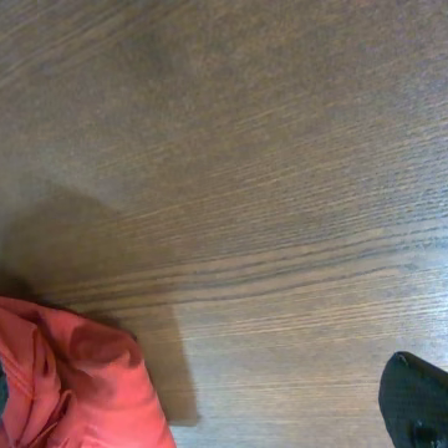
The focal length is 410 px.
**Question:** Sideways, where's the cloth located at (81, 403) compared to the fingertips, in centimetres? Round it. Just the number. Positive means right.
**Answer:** -8

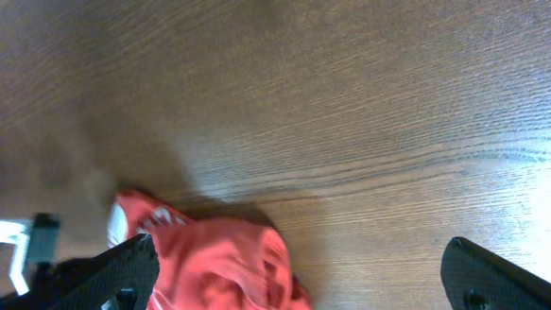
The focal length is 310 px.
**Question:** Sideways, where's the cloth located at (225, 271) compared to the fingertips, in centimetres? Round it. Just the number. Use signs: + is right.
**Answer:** -7

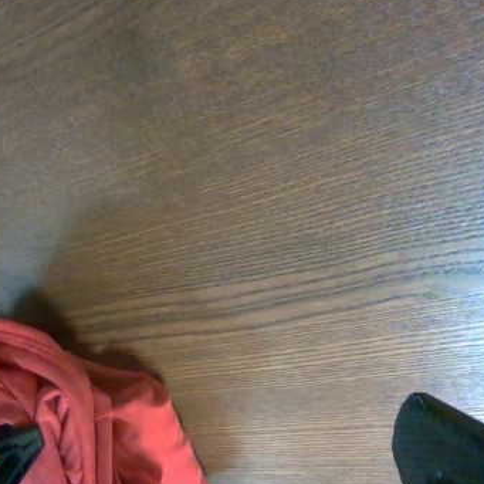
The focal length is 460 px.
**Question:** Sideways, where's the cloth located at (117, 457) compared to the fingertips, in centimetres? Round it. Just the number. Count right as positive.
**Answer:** -4

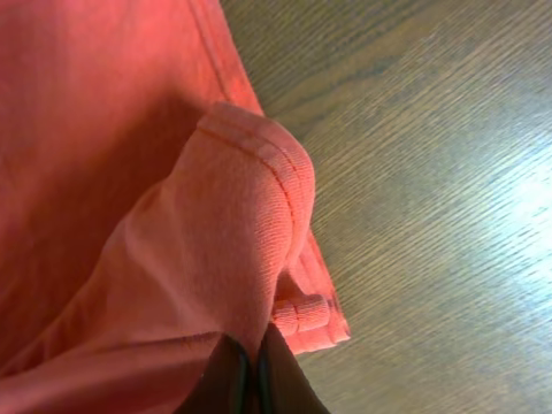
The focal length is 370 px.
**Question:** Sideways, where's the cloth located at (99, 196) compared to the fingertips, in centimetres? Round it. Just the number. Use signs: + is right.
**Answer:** -9

